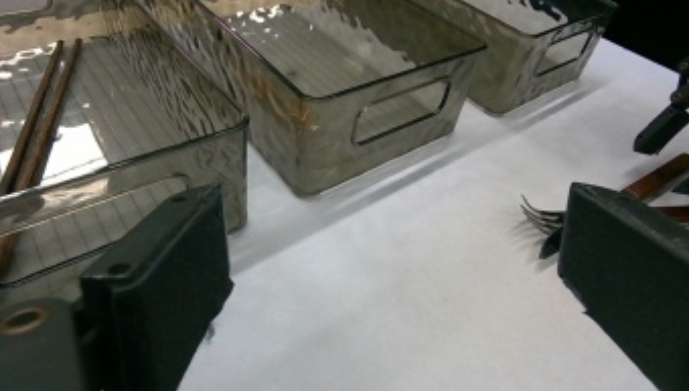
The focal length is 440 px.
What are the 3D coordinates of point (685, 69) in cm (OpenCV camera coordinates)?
(24.6, -9.1, 30.2)

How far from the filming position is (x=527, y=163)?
1.095 ft

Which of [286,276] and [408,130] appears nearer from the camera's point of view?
[286,276]

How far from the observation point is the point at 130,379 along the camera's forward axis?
69mm

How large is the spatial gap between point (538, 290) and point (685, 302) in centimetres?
20.0

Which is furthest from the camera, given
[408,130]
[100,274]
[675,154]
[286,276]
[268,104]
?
[675,154]

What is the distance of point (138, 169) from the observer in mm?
183

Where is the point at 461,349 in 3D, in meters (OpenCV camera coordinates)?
(0.059, 0.077, 0.221)

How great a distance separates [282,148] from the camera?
10.68 inches

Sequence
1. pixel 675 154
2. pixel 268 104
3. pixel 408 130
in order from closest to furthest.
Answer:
pixel 268 104, pixel 408 130, pixel 675 154

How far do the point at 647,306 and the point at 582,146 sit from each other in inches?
12.94

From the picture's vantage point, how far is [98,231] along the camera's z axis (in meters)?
0.244

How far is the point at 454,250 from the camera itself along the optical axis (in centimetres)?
26.6

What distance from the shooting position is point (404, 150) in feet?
1.046

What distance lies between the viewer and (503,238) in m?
0.277

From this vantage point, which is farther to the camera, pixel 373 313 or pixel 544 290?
pixel 544 290

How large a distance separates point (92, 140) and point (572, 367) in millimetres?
315

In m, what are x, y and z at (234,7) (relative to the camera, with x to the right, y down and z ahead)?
(-0.112, -0.192, 0.443)

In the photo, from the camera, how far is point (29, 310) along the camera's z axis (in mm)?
64

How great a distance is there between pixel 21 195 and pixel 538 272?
25.6 cm

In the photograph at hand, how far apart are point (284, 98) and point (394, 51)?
0.165 metres

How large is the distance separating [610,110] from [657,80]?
115 millimetres
